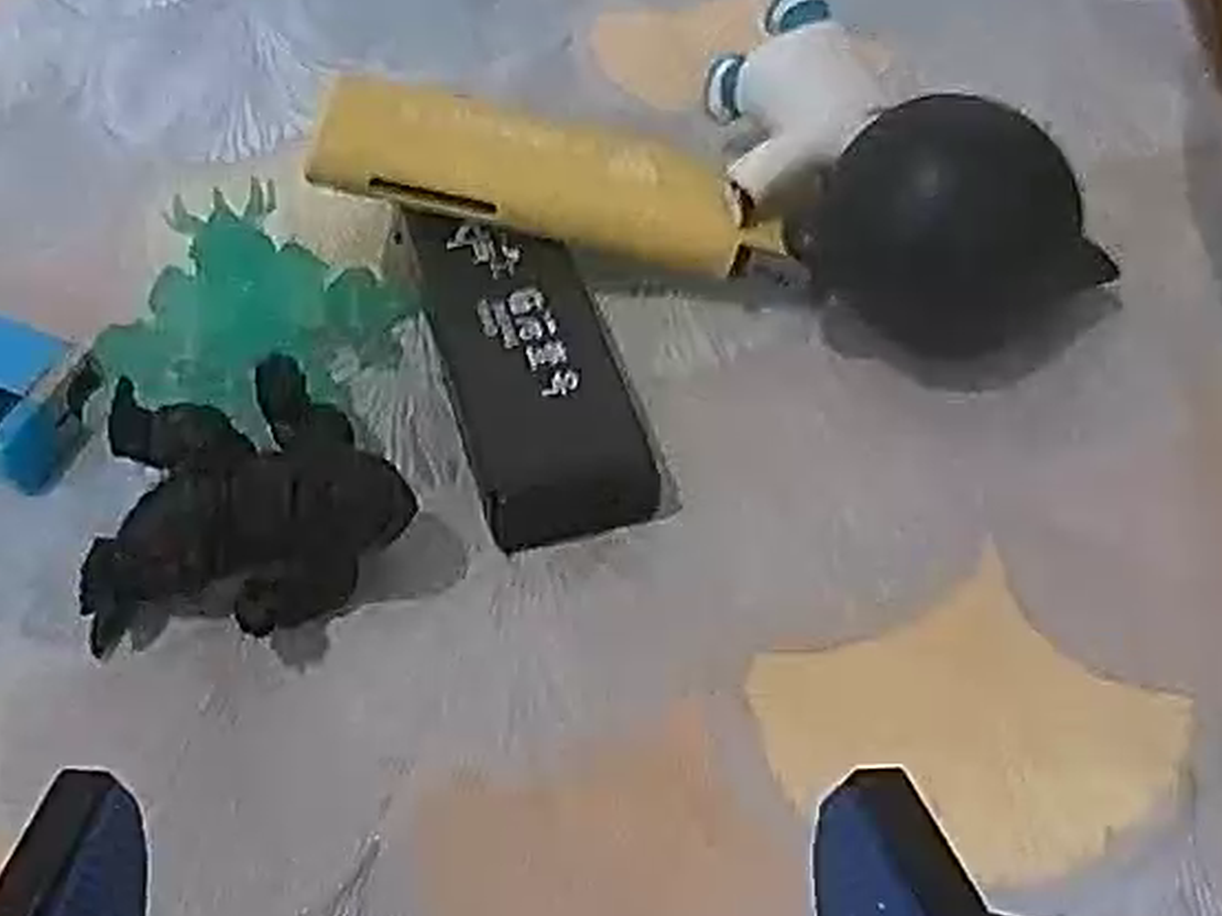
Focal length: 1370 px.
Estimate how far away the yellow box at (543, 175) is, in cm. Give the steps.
Physical span ≈ 7.2 cm
Edge pixels: (316, 118), (779, 235)
Span in the image = √((779 − 316)² + (235 − 118)²) = 478 px
Distance from the camera = focal length × physical span ÷ span in the image = 1370 × 7.2 ÷ 478 = 20.6 cm
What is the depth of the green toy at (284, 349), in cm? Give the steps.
Physical span ≈ 3.6 cm
Edge pixels: (168, 265), (353, 400)
Span in the image = √((353 − 168)² + (400 − 265)²) = 229 px
Distance from the camera = focal length × physical span ÷ span in the image = 1370 × 3.6 ÷ 229 = 21.5 cm
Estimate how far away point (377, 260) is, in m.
0.227
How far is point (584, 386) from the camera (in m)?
0.188
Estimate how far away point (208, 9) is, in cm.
26.8
